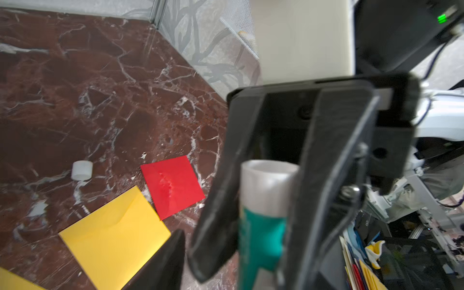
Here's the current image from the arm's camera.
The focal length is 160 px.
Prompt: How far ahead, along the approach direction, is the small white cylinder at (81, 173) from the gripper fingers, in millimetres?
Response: 141 millimetres ahead.

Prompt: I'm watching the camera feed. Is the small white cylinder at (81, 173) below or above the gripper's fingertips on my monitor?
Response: The small white cylinder at (81, 173) appears above the gripper's fingertips in the picture.

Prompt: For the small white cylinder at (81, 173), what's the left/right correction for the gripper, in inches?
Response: About 9.1 inches to the left.

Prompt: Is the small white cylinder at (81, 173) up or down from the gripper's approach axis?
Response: It's down in the gripper's frame.

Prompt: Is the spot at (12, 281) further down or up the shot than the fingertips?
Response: The spot at (12, 281) is further down in the shot.

